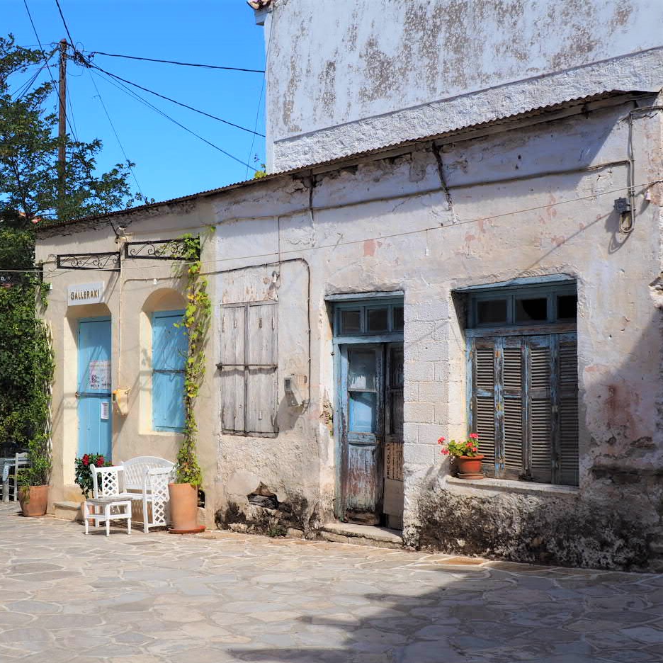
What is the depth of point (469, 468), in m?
8.664
